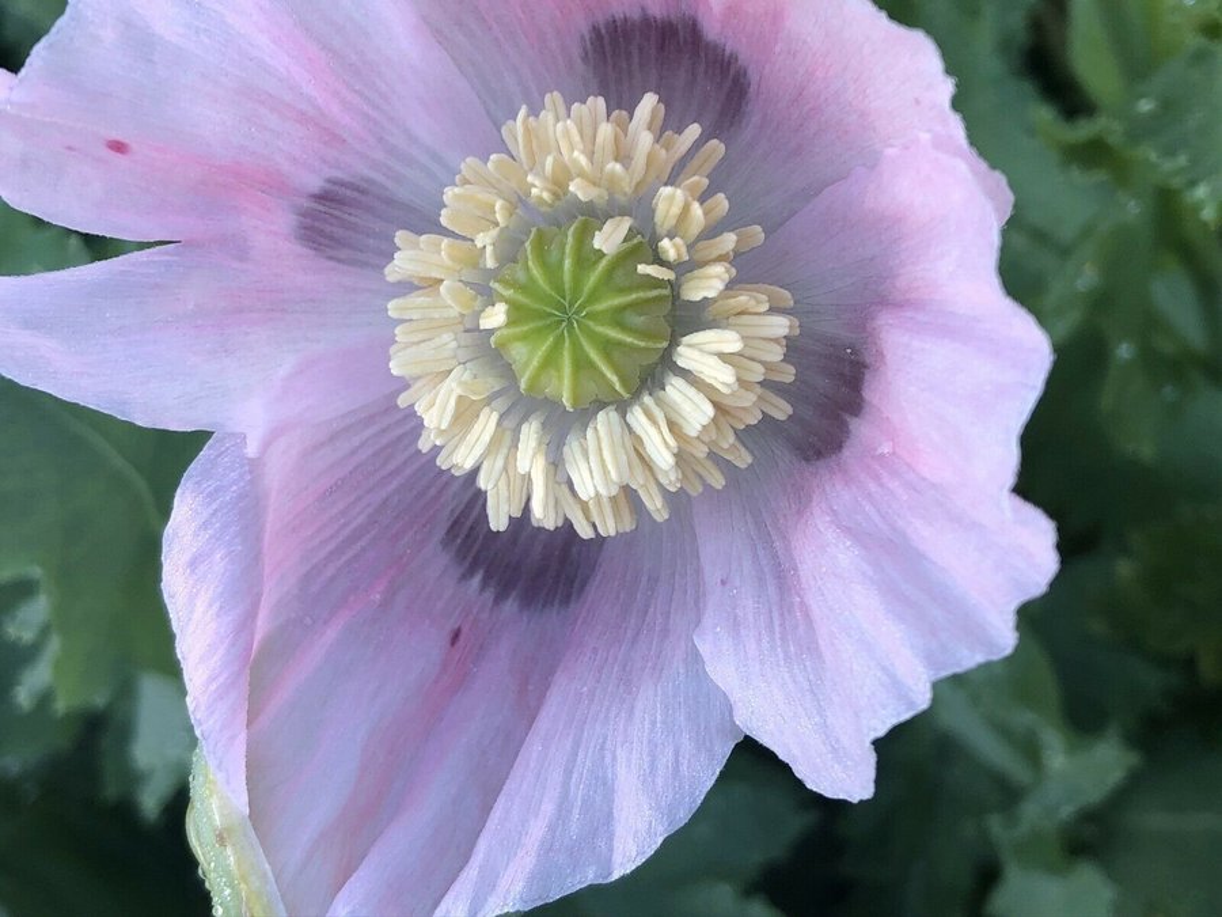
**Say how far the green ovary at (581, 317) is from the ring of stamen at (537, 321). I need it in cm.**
About 0.5 centimeters

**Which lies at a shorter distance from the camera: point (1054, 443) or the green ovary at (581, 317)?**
The green ovary at (581, 317)

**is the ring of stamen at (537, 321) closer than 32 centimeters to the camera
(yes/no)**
Yes

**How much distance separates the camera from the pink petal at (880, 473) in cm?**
About 20.4 centimeters

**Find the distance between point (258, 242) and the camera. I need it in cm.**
About 21.5 centimeters

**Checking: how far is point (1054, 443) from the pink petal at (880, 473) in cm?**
About 11.9 centimeters

